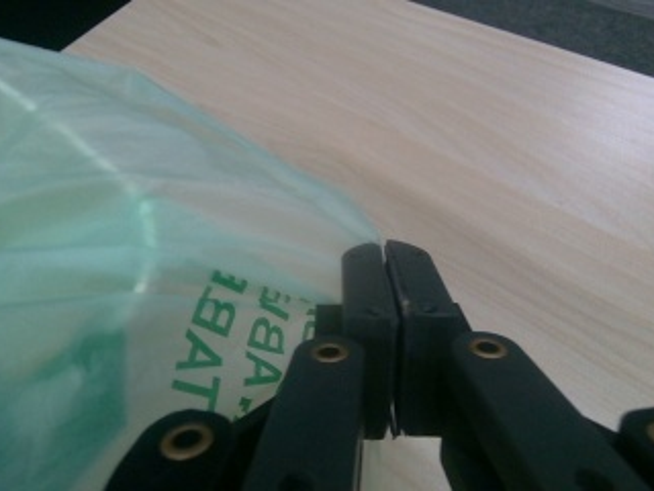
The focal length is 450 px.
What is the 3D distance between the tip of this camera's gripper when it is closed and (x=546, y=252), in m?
0.148

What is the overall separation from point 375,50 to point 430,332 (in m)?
0.292

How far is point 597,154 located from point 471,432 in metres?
0.238

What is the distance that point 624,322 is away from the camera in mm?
198

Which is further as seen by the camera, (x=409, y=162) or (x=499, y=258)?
(x=409, y=162)

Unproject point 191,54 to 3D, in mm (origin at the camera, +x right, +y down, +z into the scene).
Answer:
(-107, -152, 355)

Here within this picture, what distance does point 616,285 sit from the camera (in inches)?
8.15

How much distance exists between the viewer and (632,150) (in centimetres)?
24.2

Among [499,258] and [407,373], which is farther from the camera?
[499,258]

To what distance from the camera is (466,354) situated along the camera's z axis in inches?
2.62

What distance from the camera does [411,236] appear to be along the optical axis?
0.240 meters

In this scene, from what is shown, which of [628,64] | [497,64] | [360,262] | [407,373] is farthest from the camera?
[628,64]

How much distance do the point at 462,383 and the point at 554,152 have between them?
23.0 cm

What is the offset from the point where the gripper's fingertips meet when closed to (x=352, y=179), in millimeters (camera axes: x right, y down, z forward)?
(3, -46, 154)

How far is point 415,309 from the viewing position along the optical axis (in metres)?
0.077

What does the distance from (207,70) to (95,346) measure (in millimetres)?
238

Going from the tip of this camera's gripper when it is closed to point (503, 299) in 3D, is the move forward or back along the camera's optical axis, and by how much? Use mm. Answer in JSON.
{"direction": "forward", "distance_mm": 101}

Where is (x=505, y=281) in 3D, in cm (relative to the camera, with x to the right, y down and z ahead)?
(8.9, 1.8, 21.8)

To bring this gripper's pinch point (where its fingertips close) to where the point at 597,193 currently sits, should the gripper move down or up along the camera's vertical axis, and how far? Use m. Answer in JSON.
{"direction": "up", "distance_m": 0.035}

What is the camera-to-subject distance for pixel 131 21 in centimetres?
39.4

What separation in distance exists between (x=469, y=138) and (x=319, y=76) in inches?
4.61

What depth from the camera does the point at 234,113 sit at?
312 millimetres

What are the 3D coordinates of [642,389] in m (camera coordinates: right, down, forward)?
(0.134, 0.061, 0.183)

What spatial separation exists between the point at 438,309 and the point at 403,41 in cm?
29.3

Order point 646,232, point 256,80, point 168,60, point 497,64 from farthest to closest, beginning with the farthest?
point 168,60, point 256,80, point 497,64, point 646,232

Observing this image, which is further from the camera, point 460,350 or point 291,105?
point 291,105

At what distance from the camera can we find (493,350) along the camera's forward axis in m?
0.069
